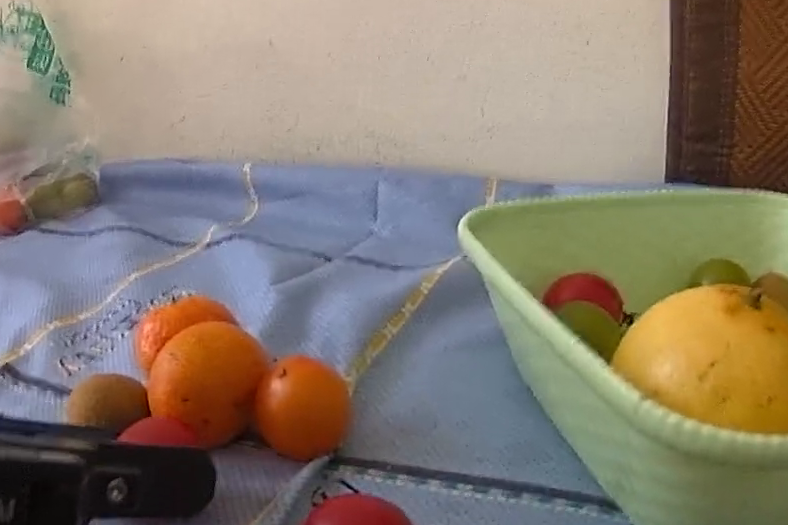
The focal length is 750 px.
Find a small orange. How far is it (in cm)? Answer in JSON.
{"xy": [303, 399], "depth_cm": 22.0}
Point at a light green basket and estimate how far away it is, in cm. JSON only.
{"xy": [720, 498], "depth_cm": 15.3}
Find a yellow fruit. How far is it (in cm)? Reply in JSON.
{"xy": [720, 354], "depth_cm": 16.9}
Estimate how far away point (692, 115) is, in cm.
35.8
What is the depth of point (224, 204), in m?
0.48
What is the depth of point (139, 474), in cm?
15.8
